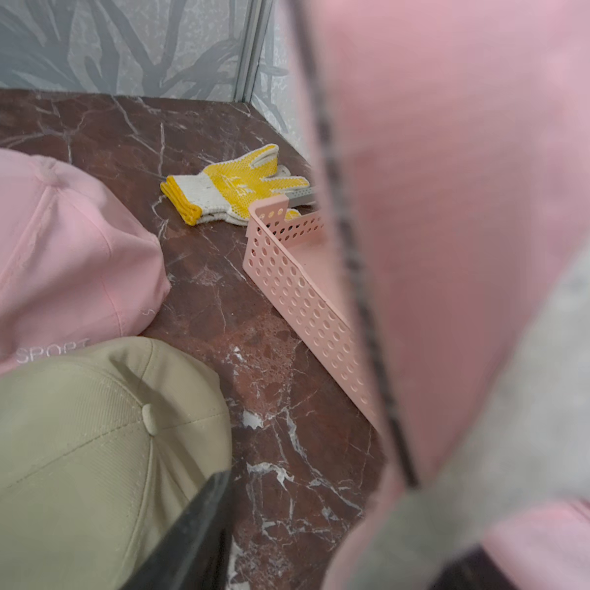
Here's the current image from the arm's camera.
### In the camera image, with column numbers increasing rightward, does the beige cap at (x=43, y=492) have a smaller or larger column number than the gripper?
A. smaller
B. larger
A

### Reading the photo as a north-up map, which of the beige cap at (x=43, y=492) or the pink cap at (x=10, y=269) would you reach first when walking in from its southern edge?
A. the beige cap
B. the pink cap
A

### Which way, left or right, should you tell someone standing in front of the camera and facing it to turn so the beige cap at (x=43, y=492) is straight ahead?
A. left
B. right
B

